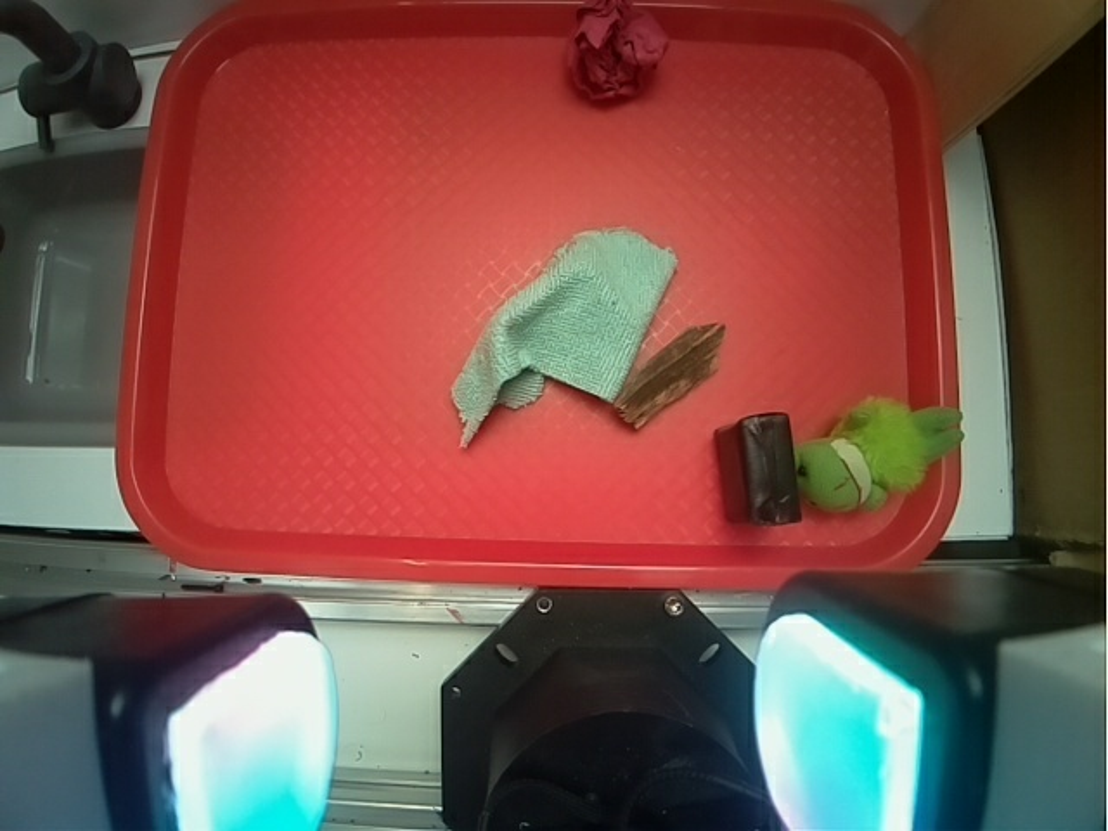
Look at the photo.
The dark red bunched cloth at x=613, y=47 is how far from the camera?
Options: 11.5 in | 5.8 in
11.5 in
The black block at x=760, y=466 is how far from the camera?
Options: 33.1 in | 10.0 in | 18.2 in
10.0 in
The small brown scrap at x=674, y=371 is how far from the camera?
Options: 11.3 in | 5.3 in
11.3 in
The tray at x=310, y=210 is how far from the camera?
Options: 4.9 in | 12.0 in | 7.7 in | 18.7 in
12.0 in
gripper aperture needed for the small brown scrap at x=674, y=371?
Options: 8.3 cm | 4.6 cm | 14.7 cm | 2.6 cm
2.6 cm
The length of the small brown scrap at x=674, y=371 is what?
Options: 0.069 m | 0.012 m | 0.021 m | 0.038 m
0.069 m
